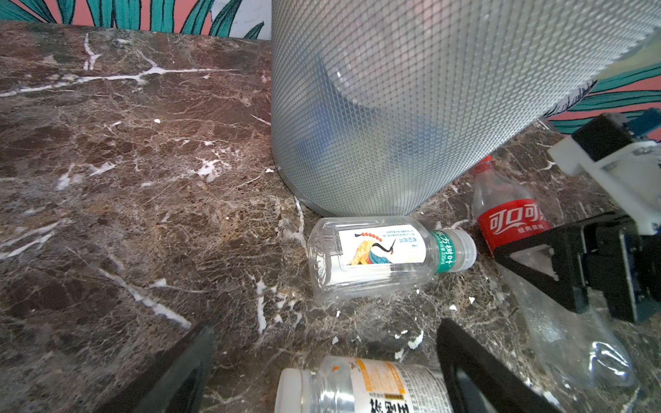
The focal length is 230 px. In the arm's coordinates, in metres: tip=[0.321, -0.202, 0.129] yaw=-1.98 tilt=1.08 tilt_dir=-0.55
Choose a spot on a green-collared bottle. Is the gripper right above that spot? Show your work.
Green-collared bottle: pixel (386, 254)
Going straight down, the gripper lands at: (284, 350)
Gap right in the image: about 0.068 m
Gap up in the image: about 0.058 m
Image right, in the arm's axes = (cos(yaw), sin(yaw)) = (cos(-1.98), sin(-1.98)) = (-0.398, -0.917)
Image up, in the arm's axes = (-sin(yaw), cos(yaw)) = (0.917, -0.398)
Move = gap right * image right + gap up * image up = 0.068 * (-0.398, -0.917) + 0.058 * (0.917, -0.398) = (0.026, -0.085) m
New position = tip + move = (0.321, -0.202) + (0.026, -0.085) = (0.347, -0.287) m
Distance to move = sqrt(0.026^2 + (-0.085)^2) = 0.089 m
Lined up (within 0.02 m)? 0.089 >= 0.02, so no
